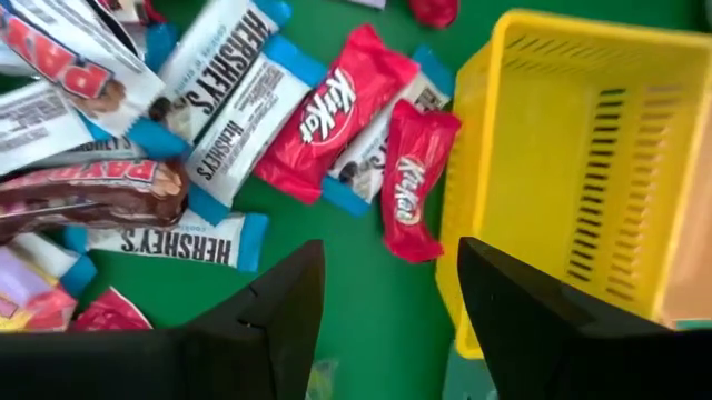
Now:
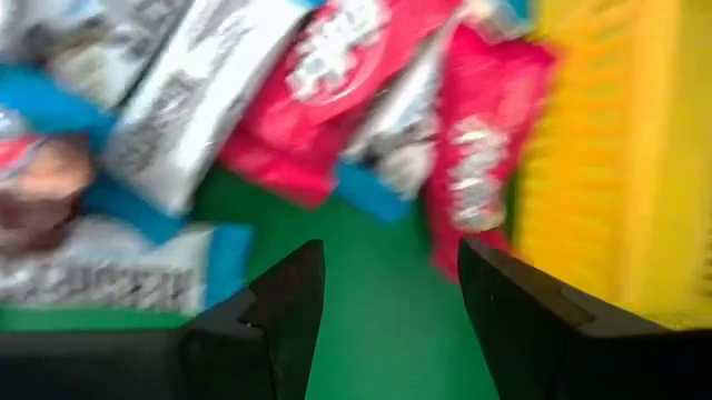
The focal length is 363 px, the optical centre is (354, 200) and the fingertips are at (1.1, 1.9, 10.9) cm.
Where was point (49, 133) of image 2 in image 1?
[156, 158]
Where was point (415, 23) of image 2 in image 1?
[373, 100]
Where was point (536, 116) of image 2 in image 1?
[445, 157]
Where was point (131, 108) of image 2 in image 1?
[203, 143]
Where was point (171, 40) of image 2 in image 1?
[227, 105]
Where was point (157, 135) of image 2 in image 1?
[219, 158]
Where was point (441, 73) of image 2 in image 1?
[388, 128]
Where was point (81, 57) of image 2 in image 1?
[179, 114]
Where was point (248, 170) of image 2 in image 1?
[271, 180]
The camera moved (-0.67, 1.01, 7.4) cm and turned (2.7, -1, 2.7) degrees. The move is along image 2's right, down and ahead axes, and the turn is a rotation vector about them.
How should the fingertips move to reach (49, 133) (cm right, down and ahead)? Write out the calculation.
Match in image 1: (156, 158)
Lens distortion: small
With the camera's turn undone = (156, 158) rotated by (-2.7, 1, -2.7) degrees = (164, 185)
Parallax in x = 164 − 49 = 115 px
Pixels from centre = 164 − 354 = -190 px
Depth = (focal length × move right − pixels from centre × move ahead) ÷ parallax = (363 × (-0.67) − (-190) × 7.4) ÷ 115 = (-243.21 − (-1406)) ÷ 115 = 1162.79 ÷ 115 = 10.1 cm
Right of the camera = (x − centre x) × depth ÷ focal length = (49 − 354) × 10.1 ÷ 363 = -8.5 cm
Down from the camera = (y − centre y) × depth ÷ focal length = (133 − 200) × 10.1 ÷ 363 = -1.9 cm
From the fingertips = (right, down, depth) − fingertips = (-8.5, -1.9, 10.1) − (1.1, 1.9, 10.9) = (-9.6, -3.8, -0.8) cm
Is that point where the fingertips would close? no
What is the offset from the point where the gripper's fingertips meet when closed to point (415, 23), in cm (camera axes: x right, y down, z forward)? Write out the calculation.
Match in image 1: (373, 100)
Lens distortion: small
With the camera's turn undone = (373, 100) rotated by (-2.7, 1, -2.7) degrees = (375, 117)
Parallax in y = 117 − 23 = 94 px
Pixels from centre = 117 − 200 = -83 px
Depth = (focal length × move down − pixels from centre × move ahead) ÷ parallax = (363 × 1.01 − (-83) × 7.4) ÷ 94 = (366.63 − (-614.2)) ÷ 94 = 980.83 ÷ 94 = 10.4 cm
Right of the camera = (x − centre x) × depth ÷ focal length = (415 − 354) × 10.4 ÷ 363 = 1.7 cm
Down from the camera = (y − centre y) × depth ÷ focal length = (23 − 200) × 10.4 ÷ 363 = -5.1 cm
From the fingertips = (right, down, depth) − fingertips = (1.7, -5.1, 10.4) − (1.1, 1.9, 10.9) = (0.6, -7.0, -0.5) cm
Is that point where the fingertips would close? no
